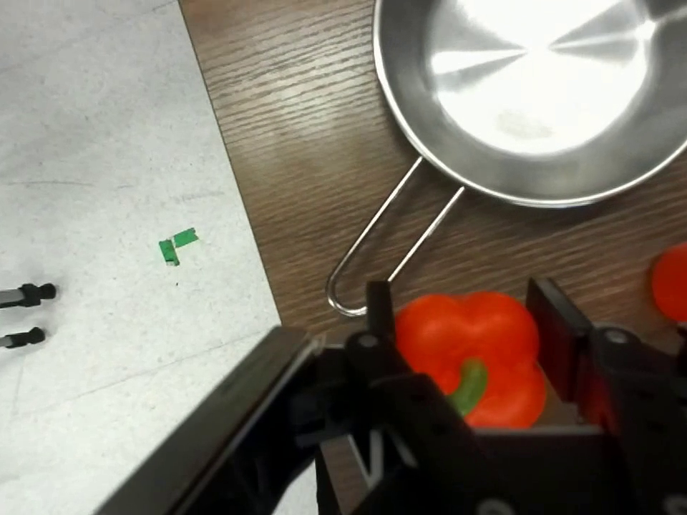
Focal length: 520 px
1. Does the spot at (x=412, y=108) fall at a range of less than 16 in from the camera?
yes
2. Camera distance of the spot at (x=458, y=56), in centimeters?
22.5 cm
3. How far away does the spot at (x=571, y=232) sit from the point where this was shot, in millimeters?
226 mm
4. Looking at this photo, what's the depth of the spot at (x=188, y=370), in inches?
38.1 in
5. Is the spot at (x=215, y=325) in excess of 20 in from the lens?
yes
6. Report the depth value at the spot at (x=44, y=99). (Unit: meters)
0.963 m
